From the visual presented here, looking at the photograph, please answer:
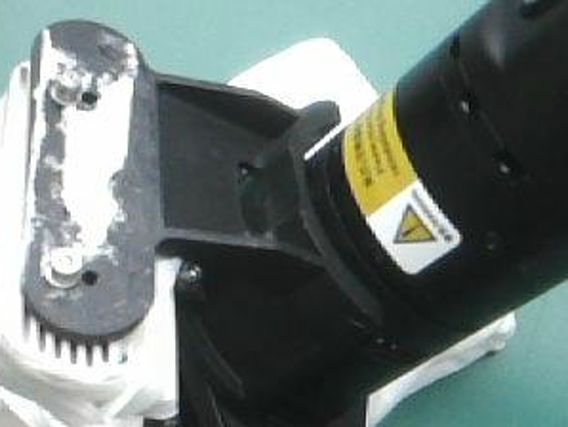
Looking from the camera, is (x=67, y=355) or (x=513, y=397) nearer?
(x=67, y=355)

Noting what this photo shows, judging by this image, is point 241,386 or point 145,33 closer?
point 241,386

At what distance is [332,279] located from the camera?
0.22 m

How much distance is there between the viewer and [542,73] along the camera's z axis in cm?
18.5

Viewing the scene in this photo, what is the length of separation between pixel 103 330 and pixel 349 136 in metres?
0.08

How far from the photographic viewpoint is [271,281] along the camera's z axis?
22.5 cm

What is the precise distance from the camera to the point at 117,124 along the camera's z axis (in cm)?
20.7

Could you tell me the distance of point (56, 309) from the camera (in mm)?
185

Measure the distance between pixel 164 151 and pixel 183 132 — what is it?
0.036ft

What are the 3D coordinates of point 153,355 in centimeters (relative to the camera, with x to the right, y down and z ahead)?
(-2.8, 3.0, 20.0)

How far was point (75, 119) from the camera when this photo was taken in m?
0.20

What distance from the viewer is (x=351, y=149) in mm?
222

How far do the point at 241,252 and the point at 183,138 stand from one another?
3.4 centimetres

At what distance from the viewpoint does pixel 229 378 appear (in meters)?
0.24

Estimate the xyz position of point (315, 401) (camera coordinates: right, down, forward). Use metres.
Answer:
(0.008, 0.049, 0.245)

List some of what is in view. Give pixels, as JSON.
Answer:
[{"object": "T-shirt", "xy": [21, 408]}]
